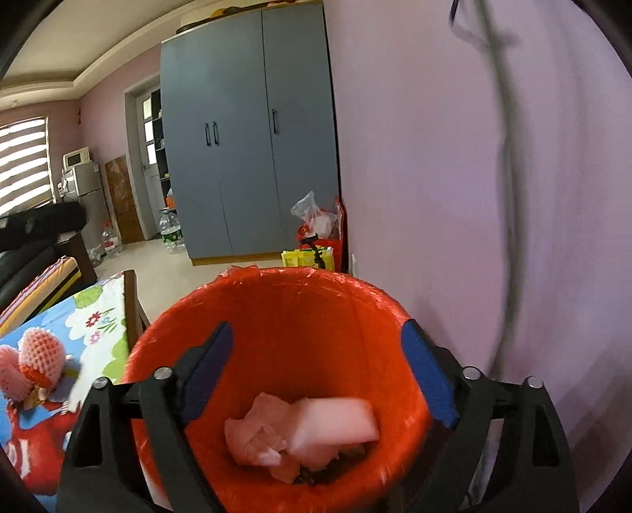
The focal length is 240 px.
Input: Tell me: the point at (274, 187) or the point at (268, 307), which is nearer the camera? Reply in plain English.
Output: Closer: the point at (268, 307)
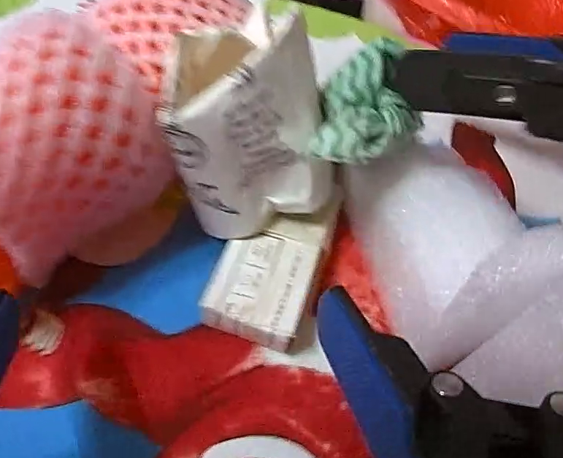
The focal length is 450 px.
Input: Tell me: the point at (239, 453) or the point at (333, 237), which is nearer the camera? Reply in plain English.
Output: Closer: the point at (239, 453)
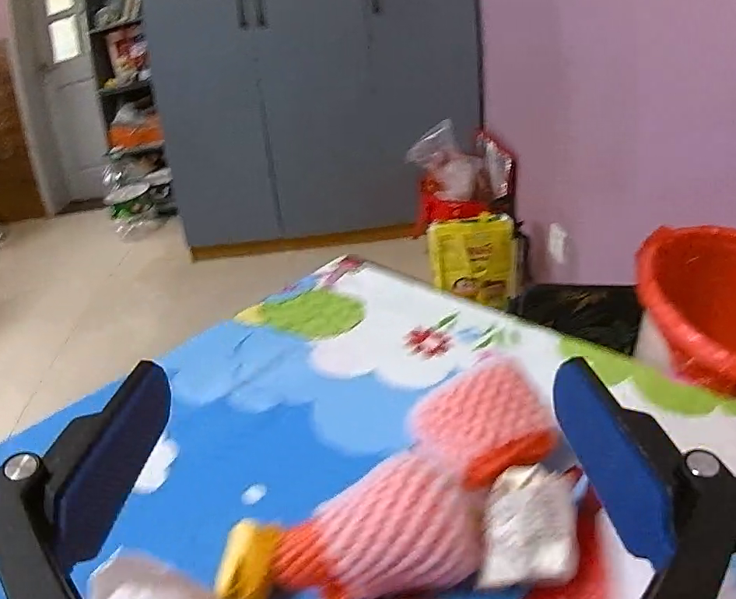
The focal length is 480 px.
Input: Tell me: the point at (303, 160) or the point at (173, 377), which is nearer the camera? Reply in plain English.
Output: Closer: the point at (173, 377)
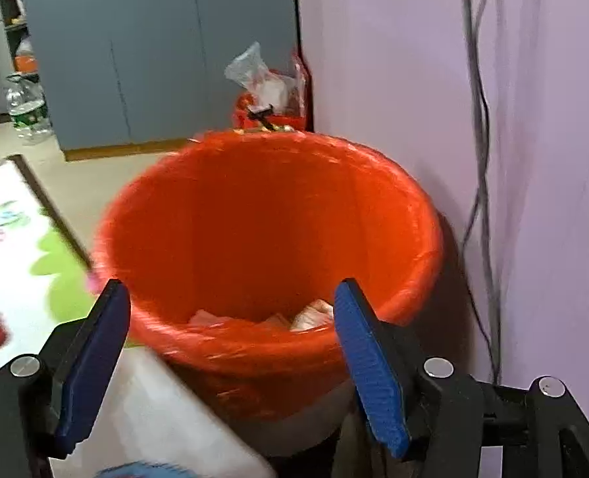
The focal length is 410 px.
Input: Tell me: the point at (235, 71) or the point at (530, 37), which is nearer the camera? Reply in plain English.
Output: Closer: the point at (530, 37)
